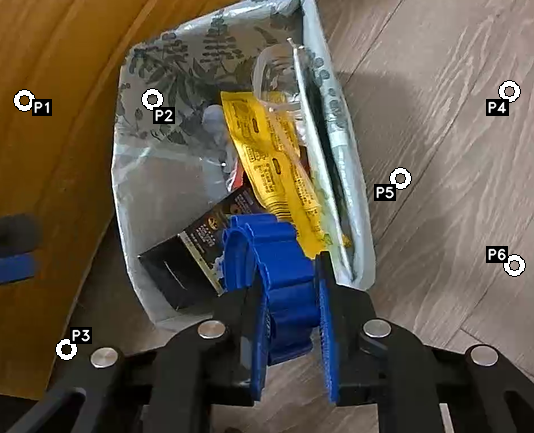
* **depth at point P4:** 342 mm
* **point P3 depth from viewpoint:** 647 mm
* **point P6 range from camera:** 338 mm
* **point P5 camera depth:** 402 mm
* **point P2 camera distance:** 361 mm
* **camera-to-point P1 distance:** 302 mm
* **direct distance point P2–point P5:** 306 mm
